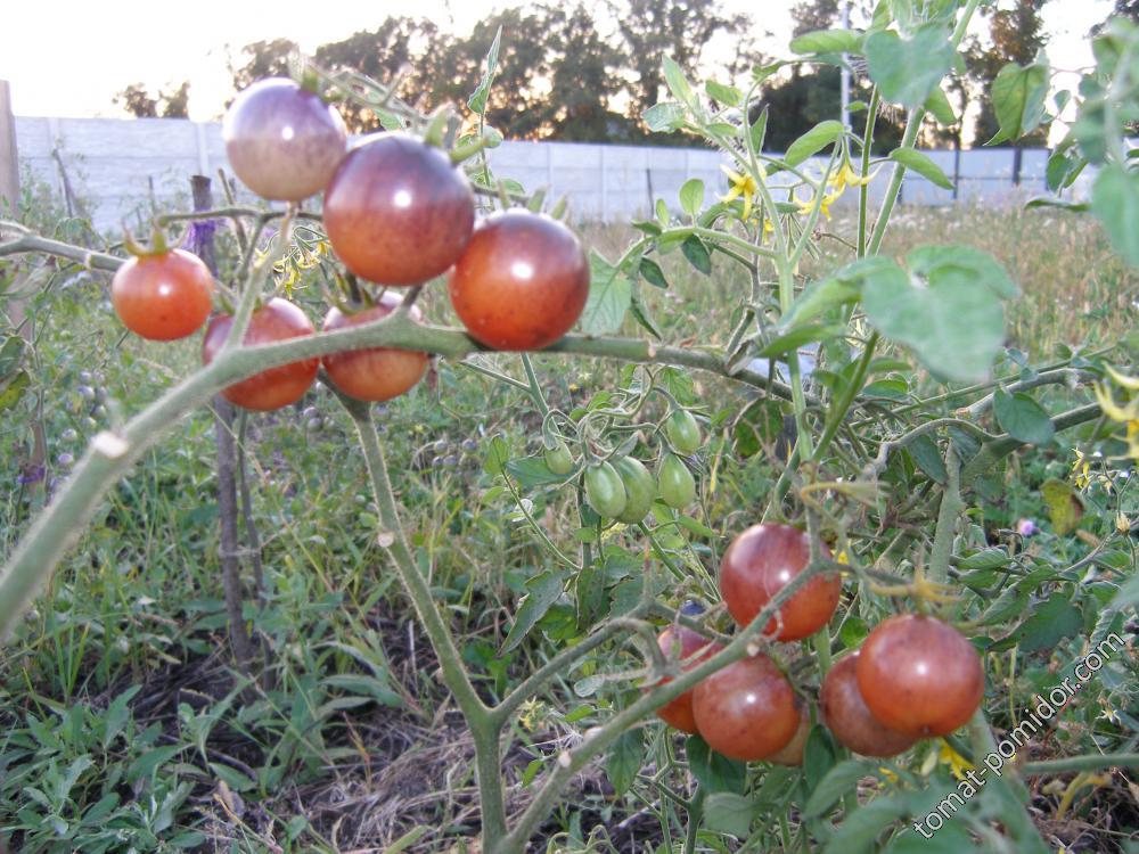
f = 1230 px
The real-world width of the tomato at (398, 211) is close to 4 cm.
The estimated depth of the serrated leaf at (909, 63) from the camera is 34 cm.
